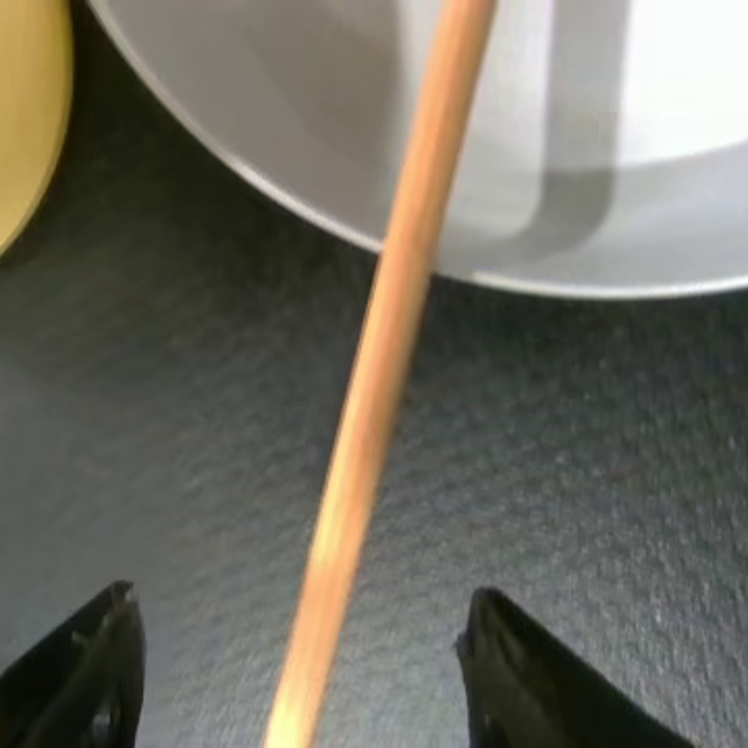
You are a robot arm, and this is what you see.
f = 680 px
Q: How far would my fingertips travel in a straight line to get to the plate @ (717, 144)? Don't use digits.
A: Four inches.
